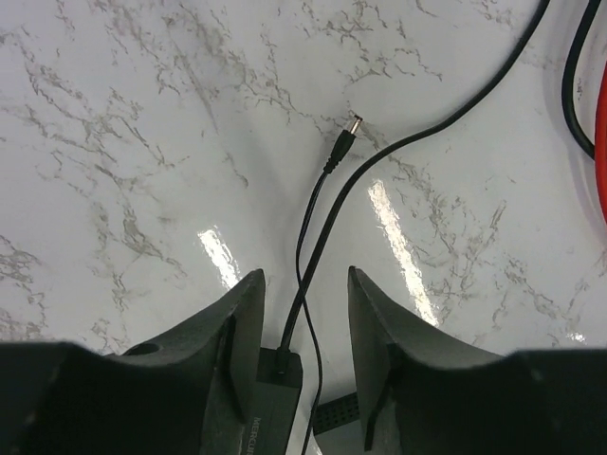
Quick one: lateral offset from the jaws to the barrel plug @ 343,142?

Maybe 2.1cm to the right.

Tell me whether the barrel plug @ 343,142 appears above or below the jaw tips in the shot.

In the shot, the barrel plug @ 343,142 is above the jaw tips.

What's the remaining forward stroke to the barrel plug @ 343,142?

The barrel plug @ 343,142 is 8.5cm ahead.

